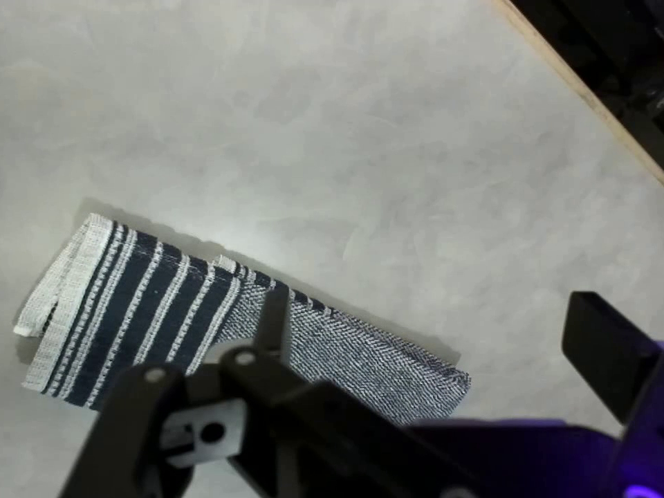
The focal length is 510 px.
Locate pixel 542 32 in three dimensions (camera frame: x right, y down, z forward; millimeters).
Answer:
(166, -170, 399)

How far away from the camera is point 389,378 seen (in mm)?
447

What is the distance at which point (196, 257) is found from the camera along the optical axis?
372mm

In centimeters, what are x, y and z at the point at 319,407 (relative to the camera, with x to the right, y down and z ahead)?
(-0.2, 2.8, 9.1)

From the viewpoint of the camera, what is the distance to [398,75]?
364 millimetres

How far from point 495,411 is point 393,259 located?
0.886 ft

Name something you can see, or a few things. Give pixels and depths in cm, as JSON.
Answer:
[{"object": "towel", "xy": [370, 359], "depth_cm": 43.5}]

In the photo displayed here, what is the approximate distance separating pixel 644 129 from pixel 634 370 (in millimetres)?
451

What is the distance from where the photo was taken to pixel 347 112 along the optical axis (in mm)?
363

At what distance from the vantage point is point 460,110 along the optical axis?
1.288ft

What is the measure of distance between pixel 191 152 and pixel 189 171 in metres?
0.013

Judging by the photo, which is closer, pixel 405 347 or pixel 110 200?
pixel 110 200

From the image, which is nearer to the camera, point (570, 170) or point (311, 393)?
point (311, 393)

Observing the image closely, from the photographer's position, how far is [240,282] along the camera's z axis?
36.6 cm

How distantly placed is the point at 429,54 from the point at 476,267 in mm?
201

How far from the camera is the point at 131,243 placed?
13.04 inches

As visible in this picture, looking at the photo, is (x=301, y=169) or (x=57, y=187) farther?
(x=301, y=169)

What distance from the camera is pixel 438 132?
1.295 ft
